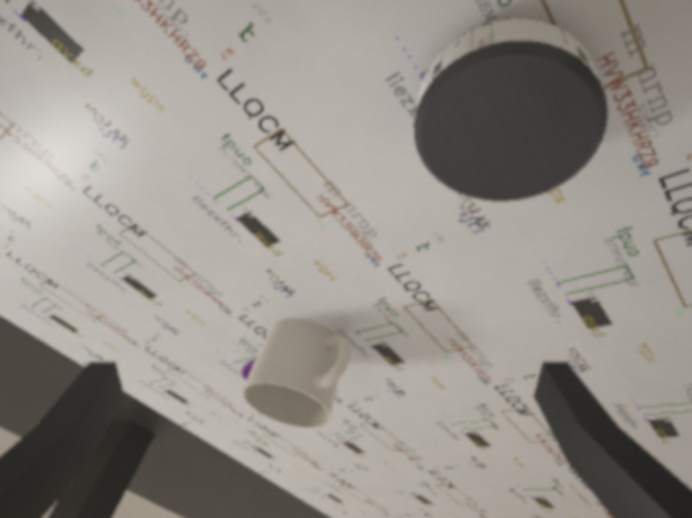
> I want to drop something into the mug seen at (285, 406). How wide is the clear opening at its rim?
0.08 metres
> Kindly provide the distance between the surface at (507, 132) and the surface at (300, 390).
0.26 metres
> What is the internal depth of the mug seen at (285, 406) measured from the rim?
0.06 metres
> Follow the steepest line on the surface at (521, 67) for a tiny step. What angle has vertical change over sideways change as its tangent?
0 deg
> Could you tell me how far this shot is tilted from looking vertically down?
49 deg
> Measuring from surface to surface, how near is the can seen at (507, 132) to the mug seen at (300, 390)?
0.19 metres
